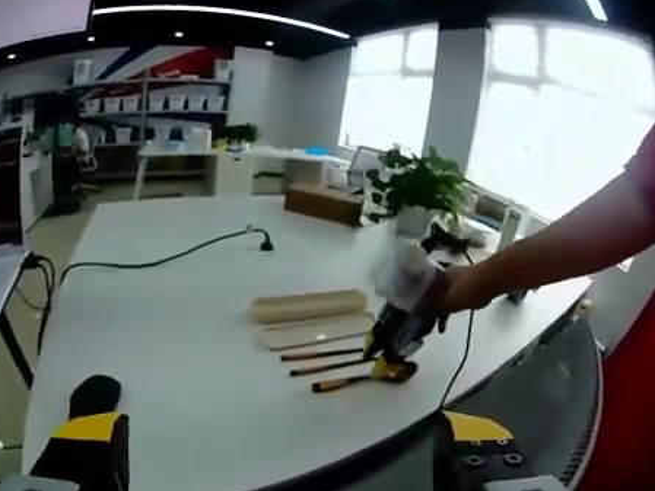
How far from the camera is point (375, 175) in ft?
3.98

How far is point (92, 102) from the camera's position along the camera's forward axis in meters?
3.96

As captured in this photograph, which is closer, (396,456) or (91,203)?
(396,456)

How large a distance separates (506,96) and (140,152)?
12.293 feet

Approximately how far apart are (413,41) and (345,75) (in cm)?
151.7

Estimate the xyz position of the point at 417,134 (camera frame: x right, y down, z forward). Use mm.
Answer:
(1058, -1289, 3315)

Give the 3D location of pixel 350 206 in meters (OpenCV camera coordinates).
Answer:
(0.089, -0.149, 1.164)

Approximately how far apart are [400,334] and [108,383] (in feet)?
1.31

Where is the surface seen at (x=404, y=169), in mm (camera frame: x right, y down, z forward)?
(315, -309, 1202)

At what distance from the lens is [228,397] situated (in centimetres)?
36.6

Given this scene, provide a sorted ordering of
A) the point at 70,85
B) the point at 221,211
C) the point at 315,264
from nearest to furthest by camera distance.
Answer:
1. the point at 315,264
2. the point at 221,211
3. the point at 70,85

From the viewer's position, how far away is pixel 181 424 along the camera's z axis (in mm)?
304

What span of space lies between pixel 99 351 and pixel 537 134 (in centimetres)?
294.8

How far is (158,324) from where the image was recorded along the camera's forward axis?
1.537 feet

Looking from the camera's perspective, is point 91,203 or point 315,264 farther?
point 91,203

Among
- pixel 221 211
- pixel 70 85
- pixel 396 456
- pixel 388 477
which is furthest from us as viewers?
pixel 70 85

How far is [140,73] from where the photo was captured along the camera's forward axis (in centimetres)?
431.9

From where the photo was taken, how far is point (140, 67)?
14.163 ft

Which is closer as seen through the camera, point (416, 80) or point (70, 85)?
point (416, 80)

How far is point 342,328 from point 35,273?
9.106 feet

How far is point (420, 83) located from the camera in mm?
3169

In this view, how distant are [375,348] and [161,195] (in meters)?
4.06

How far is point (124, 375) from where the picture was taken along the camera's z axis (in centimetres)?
34.6
